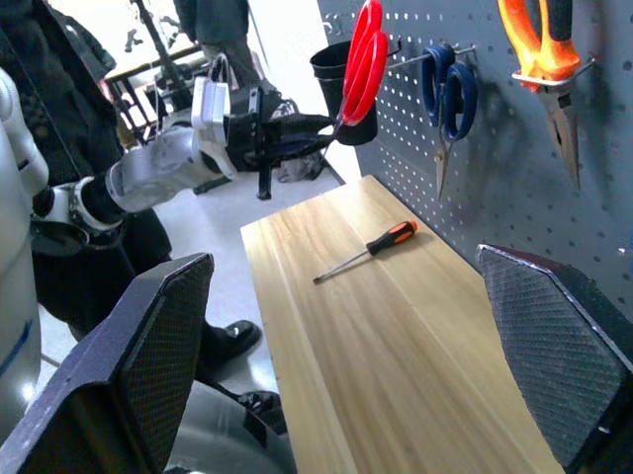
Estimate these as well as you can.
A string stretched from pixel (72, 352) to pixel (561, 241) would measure 39 cm.
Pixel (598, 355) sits 6 cm from the camera.
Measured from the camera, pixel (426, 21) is 39 cm away.
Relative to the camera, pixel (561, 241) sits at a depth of 35 cm.
